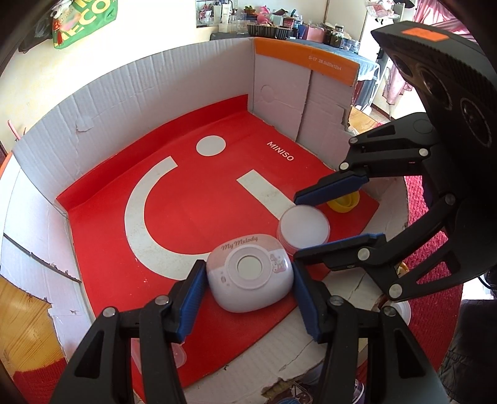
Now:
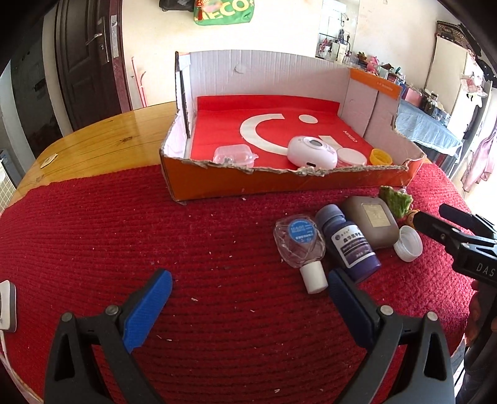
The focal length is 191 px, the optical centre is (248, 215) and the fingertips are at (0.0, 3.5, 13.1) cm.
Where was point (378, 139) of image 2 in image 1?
[323, 143]
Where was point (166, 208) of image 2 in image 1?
out of view
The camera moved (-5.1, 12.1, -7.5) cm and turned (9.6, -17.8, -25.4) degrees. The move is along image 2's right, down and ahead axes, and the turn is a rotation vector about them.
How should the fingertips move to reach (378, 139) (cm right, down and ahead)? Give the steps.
Same point in image 1: (323, 143)
Lens distortion: too large to triangulate
Estimated depth: about 22.7 cm
Right of the camera: about 20.0 cm
Down from the camera: about -11.7 cm
Offset = (right, down, depth) - fingertips = (20.0, -11.7, 22.7) - (0.0, 3.5, 13.1) = (20.0, -15.2, 9.6) cm
Between the fingers? no
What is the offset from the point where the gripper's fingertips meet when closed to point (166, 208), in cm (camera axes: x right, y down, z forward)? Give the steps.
Same point in image 1: out of view, so can't triangulate
Estimated depth: about 14.9 cm
Right of the camera: about -6.9 cm
Down from the camera: about -0.5 cm
Offset = (right, down, depth) - fingertips = (-6.9, -0.5, 14.9) - (0.0, 3.5, 13.1) = (-6.9, -4.0, 1.8) cm
Between the fingers? no
